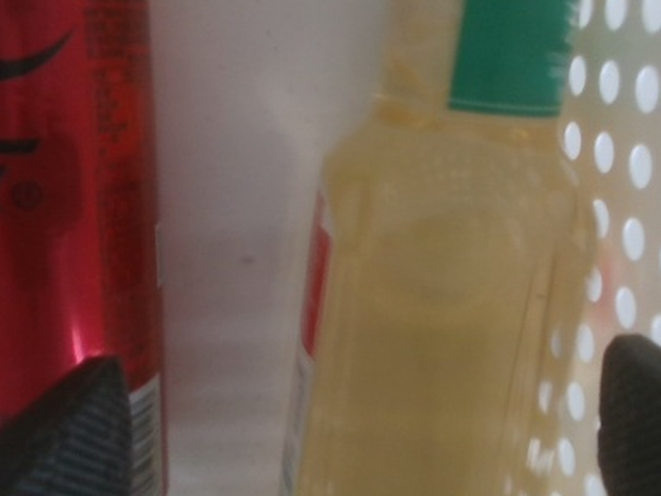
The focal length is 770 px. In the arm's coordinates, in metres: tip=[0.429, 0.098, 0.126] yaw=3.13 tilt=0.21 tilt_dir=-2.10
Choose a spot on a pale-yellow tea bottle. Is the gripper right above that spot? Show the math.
Pale-yellow tea bottle: pixel (438, 295)
Spot straight below the gripper: (347, 332)
Offset right in the picture ≈ 0.018 m
Offset up in the picture ≈ 0.007 m
Picture right, in the arm's axes = (cos(yaw), sin(yaw)) = (cos(3.13), sin(3.13)) = (-1.000, 0.012)
Picture up, in the arm's axes = (-sin(yaw), cos(yaw)) = (-0.012, -1.000)
Move = offset right × picture right + offset up × picture up = 0.018 × (-1.000, 0.012) + 0.007 × (-0.012, -1.000) = (-0.018, -0.007) m
New position = tip + move = (0.429, 0.098) + (-0.018, -0.007) = (0.411, 0.091) m
Distance to move = √((-0.018)² + (-0.007)²) = 0.019 m
Lined up (within 0.02 m)? 0.019 < 0.02, so yes
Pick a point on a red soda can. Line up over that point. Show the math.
Red soda can: pixel (4, 175)
Spot straight below the gripper: (347, 332)
Offset right in the picture ≈ -0.063 m
Offset up in the picture ≈ 0.034 m
Picture right, in the arm's axes = (cos(yaw), sin(yaw)) = (cos(3.13), sin(3.13)) = (-1.000, 0.012)
Picture up, in the arm's axes = (-sin(yaw), cos(yaw)) = (-0.012, -1.000)
Move = offset right × picture right + offset up × picture up = -0.063 × (-1.000, 0.012) + 0.034 × (-0.012, -1.000) = (0.063, -0.035) m
New position = tip + move = (0.429, 0.098) + (0.063, -0.035) = (0.492, 0.063) m
Distance to move = √(0.063² + (-0.035)²) = 0.072 m
Lined up already (within 0.02 m)? 0.072 ≥ 0.02, so no
